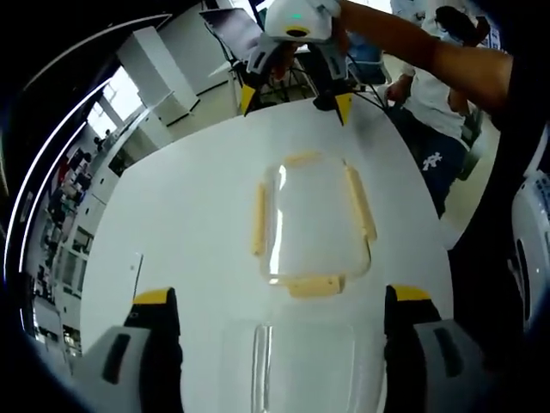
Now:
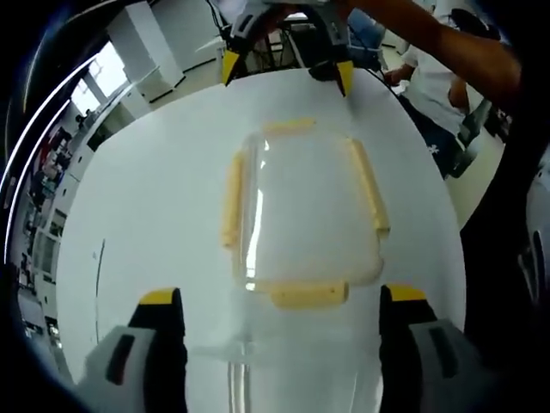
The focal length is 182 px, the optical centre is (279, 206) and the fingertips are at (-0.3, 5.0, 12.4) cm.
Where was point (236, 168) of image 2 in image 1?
[260, 195]
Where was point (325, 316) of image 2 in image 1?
[326, 302]
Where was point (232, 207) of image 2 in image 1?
[257, 225]
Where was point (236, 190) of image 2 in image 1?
[260, 212]
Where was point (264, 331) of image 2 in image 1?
[283, 316]
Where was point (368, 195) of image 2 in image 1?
[359, 212]
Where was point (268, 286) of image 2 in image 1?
[286, 280]
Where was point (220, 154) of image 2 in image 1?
[246, 183]
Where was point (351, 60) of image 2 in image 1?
[349, 91]
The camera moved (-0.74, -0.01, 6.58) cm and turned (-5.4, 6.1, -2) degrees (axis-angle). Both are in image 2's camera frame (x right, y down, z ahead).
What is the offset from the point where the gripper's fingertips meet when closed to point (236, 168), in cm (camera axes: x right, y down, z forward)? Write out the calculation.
Match in image 1: (260, 195)
Lens distortion: small
Without the rotation = (260, 195) rotated by (5.4, -6.1, 2) degrees = (241, 176)
Shift in y = 176 - 168 = 8 px, too small to triangulate
Depth by eye ≈ 21.3 cm
Right of the camera ≈ -5.1 cm
Down from the camera ≈ -4.7 cm
Offset = (right, down, depth) - fingertips = (-5.1, -4.7, 21.3) - (-0.3, 5.0, 12.4) = (-4.8, -9.7, 8.9) cm
Between the fingers? no
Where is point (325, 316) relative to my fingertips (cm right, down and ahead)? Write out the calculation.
Match in image 1: (326, 302)
Lens distortion: too large to triangulate
Depth by eye ≈ 13.1 cm
Right of the camera ≈ 3.9 cm
Down from the camera ≈ 9.4 cm
Offset = (right, down, depth) - fingertips = (3.9, 9.4, 13.1) - (-0.3, 5.0, 12.4) = (4.2, 4.4, 0.7) cm
Between the fingers? no
